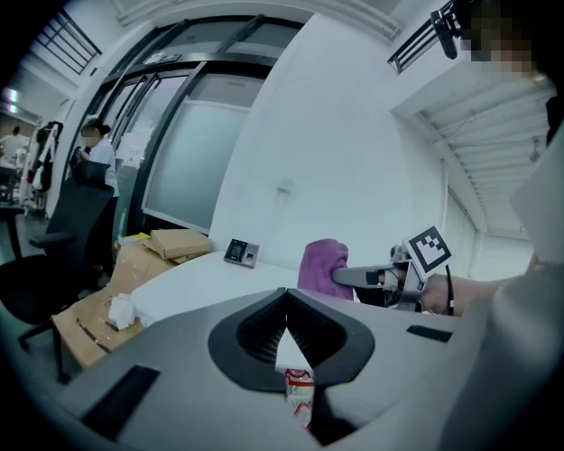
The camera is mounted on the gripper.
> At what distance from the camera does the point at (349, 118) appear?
86.1 centimetres.
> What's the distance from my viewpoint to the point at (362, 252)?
91.1 centimetres.
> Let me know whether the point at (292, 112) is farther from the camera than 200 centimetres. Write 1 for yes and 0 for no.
0
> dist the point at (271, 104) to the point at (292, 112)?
16.7 centimetres.
